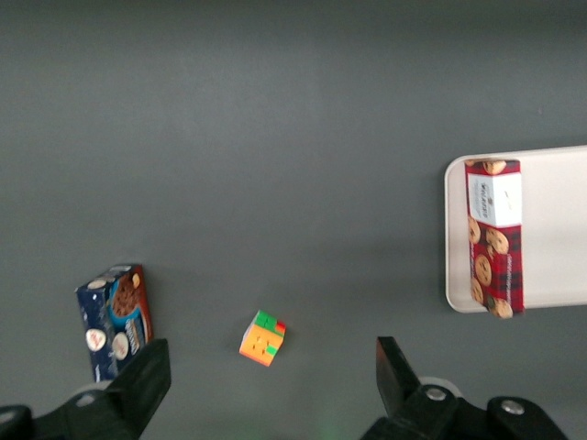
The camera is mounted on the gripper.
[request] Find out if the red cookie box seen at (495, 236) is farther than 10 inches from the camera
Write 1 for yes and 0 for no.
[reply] 1
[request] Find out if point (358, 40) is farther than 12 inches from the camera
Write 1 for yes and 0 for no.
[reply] 1
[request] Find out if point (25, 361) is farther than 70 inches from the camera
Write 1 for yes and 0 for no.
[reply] 0
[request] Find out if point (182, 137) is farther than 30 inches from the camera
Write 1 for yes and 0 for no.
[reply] 0
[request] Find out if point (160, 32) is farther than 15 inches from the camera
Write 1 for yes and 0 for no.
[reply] 1
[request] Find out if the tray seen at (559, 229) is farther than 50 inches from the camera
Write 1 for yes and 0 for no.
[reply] 0
